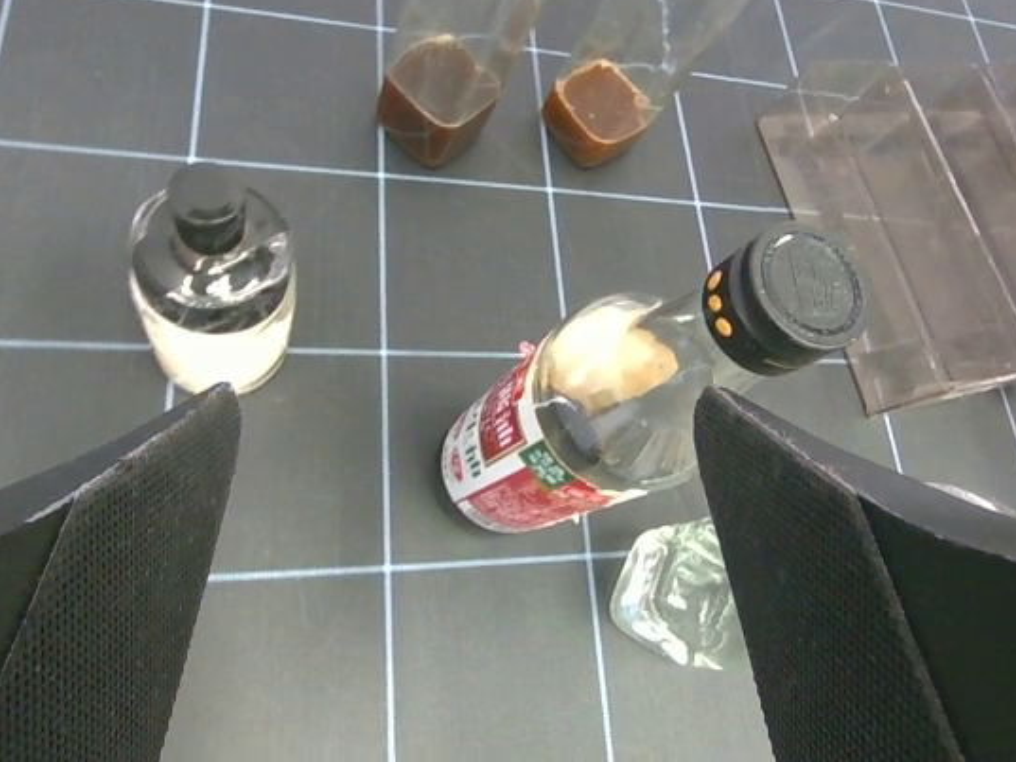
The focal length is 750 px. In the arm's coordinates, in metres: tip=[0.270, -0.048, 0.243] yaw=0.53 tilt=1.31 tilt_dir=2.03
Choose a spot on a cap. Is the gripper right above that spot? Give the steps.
Cap: pixel (786, 297)
Spot straight below the gripper: (345, 545)
Gap right in the picture ≈ 0.067 m
Gap up in the picture ≈ 0.023 m
Picture right, in the arm's axes = (cos(yaw), sin(yaw)) = (cos(0.53), sin(0.53)) = (0.863, 0.506)
Picture up, in the arm's axes = (-sin(yaw), cos(yaw)) = (-0.506, 0.863)
Move = gap right × picture right + gap up × picture up = 0.067 × (0.863, 0.506) + 0.023 × (-0.506, 0.863) = (0.046, 0.054) m
Target = tip + move = (0.270, -0.048) + (0.046, 0.054) = (0.316, 0.006) m
Length of the move = √(0.046² + 0.054²) = 0.071 m
Lined up (within 0.02 m)? 0.071 ≥ 0.02, so no
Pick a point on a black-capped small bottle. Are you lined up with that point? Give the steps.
Black-capped small bottle: pixel (212, 259)
Spot straight below the gripper: (345, 545)
Gap right in the picture ≈ -0.065 m
Gap up in the picture ≈ 0.080 m
Picture right, in the arm's axes = (cos(yaw), sin(yaw)) = (cos(0.53), sin(0.53)) = (0.863, 0.506)
Picture up, in the arm's axes = (-sin(yaw), cos(yaw)) = (-0.506, 0.863)
Move = gap right × picture right + gap up × picture up = -0.065 × (0.863, 0.506) + 0.080 × (-0.506, 0.863) = (-0.097, 0.036) m
Target = tip + move = (0.270, -0.048) + (-0.097, 0.036) = (0.173, -0.012) m
Length of the move = √((-0.097)² + 0.036²) = 0.103 m
Lined up (within 0.02 m)? 0.103 ≥ 0.02, so no
